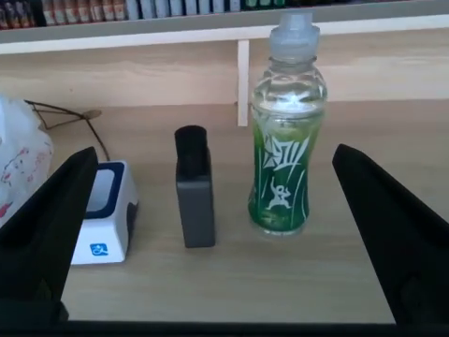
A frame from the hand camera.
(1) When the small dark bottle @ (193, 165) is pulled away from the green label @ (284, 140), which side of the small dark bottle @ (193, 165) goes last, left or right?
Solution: Right
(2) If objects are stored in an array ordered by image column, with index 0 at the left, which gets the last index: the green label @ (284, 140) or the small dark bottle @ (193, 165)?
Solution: The green label
